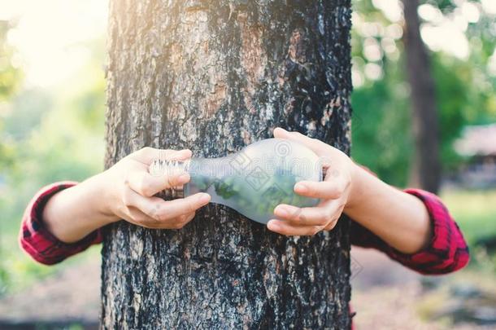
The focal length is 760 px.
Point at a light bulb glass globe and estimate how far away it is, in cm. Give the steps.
Pixel: (254, 178)
Endpoints: (152, 173), (321, 173)
Size in the image = 321 - 152 = 169 px
Real size ~ 17.5 cm
Distance = focal length * real size / size in the image = 760 * 17.5 / 169 = 78.7 cm
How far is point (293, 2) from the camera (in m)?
0.874
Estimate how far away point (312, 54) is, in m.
0.895
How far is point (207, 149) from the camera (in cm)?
85.7
